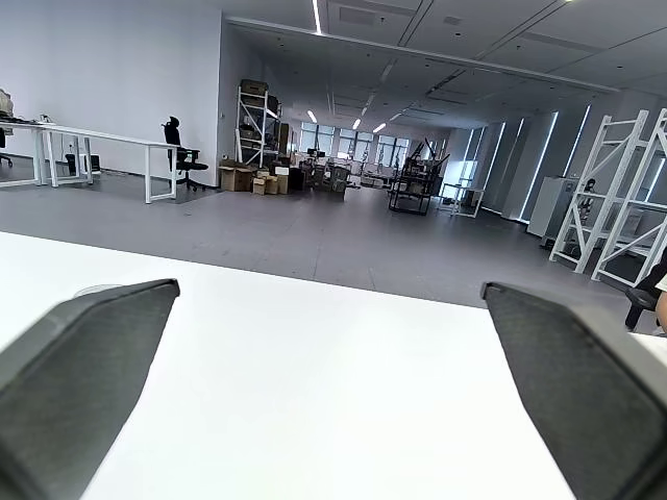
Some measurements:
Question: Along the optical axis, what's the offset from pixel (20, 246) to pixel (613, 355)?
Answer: about -38.8 cm

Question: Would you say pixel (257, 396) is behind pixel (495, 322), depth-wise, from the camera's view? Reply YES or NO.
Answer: YES

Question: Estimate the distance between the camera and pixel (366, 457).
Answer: about 21.6 cm

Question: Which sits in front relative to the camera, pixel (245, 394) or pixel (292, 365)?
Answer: pixel (245, 394)

